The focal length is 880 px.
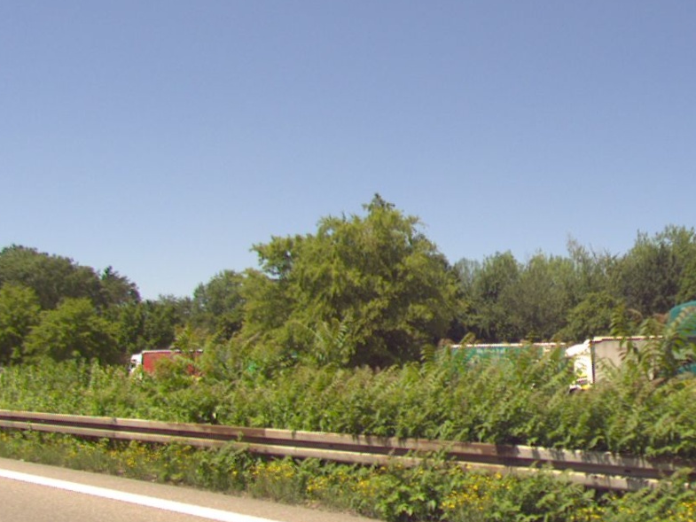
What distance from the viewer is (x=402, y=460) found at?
905 cm

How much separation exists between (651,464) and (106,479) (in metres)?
7.92

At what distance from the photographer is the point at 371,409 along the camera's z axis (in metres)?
9.74

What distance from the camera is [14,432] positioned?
58.8 feet

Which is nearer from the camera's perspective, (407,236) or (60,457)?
(60,457)

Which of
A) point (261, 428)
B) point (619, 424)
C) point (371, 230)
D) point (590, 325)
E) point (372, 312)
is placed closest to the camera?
point (619, 424)

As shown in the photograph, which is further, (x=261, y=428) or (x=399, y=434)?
(x=261, y=428)

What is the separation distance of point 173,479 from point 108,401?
377 cm

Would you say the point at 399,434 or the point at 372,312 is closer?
the point at 399,434

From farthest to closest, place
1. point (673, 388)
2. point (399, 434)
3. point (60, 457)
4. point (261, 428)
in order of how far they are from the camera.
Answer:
1. point (60, 457)
2. point (261, 428)
3. point (399, 434)
4. point (673, 388)

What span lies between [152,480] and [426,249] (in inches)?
1350

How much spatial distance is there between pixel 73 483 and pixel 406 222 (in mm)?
35290

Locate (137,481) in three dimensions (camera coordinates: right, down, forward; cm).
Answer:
(-271, 283, 1202)

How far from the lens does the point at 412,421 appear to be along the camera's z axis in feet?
29.8

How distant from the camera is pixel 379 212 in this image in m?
50.0

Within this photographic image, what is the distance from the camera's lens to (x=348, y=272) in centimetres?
4675

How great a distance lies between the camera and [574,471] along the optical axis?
24.1ft

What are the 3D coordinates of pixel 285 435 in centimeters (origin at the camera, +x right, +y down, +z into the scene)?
(-72, 200, 1057)

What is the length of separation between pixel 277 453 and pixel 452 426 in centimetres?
273

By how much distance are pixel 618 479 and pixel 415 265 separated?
37.6 meters

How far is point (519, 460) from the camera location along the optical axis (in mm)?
7866

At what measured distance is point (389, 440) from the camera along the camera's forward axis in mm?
9124

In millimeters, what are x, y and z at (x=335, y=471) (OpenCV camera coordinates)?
(-127, 2213, 9611)
